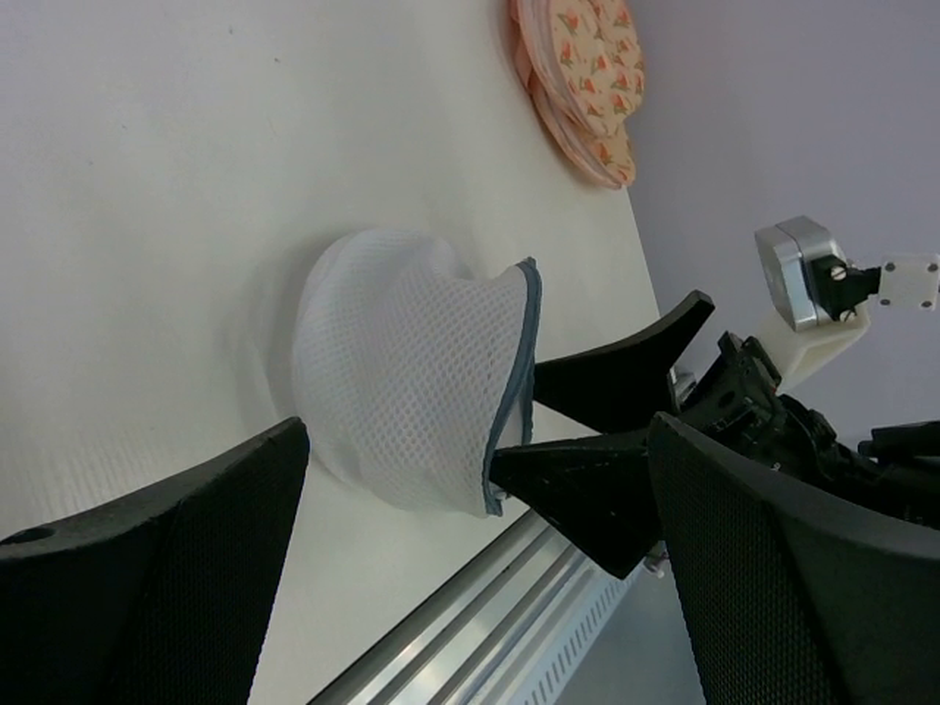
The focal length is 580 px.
the bag width, estimated ... 118 mm.
